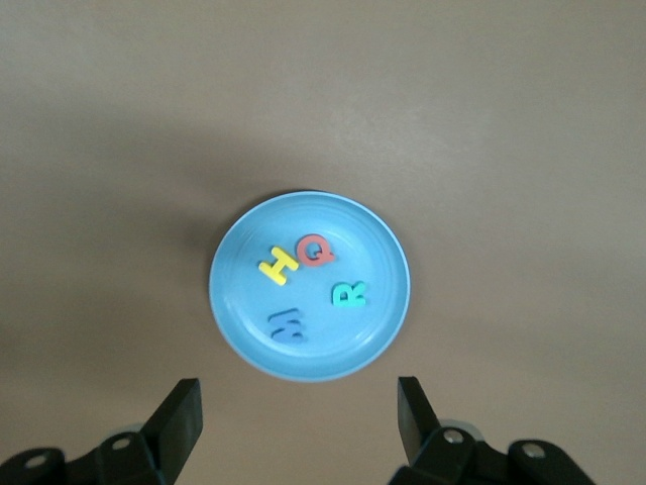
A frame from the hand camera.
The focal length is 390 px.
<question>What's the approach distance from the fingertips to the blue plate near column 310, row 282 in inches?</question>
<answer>Looking down the gripper's axis, the fingertips are behind the blue plate by 9.4 inches.</answer>
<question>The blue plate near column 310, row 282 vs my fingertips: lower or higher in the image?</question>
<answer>The blue plate near column 310, row 282 is higher in the image.</answer>
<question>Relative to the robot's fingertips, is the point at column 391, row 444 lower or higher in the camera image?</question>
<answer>The point at column 391, row 444 is lower in the camera image.</answer>
